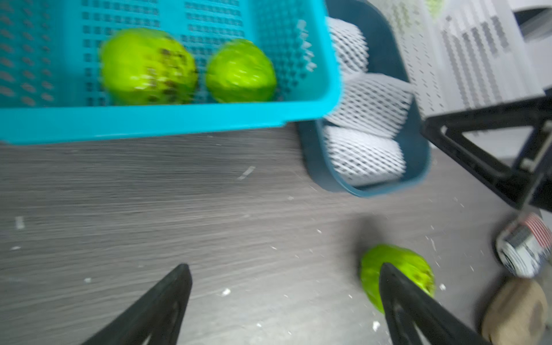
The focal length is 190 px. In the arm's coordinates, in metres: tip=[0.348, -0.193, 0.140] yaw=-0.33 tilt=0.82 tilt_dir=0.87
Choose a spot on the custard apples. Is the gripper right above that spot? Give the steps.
Custard apples: at (148, 66)
Spot straight below the gripper: (240, 249)
Error right in the picture ≈ -0.088 m
Error up in the picture ≈ 0.131 m
Picture right, in the arm's axes = (cos(yaw), sin(yaw)) = (cos(-0.33), sin(-0.33)) = (0.946, -0.324)
Picture up, in the arm's axes = (-sin(yaw), cos(yaw)) = (0.324, 0.946)
Move = error right × picture right + error up × picture up = -0.088 × (0.946, -0.324) + 0.131 × (0.324, 0.946) = (-0.041, 0.152) m
Target = tip + move = (0.348, -0.193) + (-0.041, 0.152) = (0.307, -0.041) m
Distance to move = √((-0.041)² + 0.152²) = 0.157 m
Lined up (within 0.02 m)? 0.157 ≥ 0.02, so no
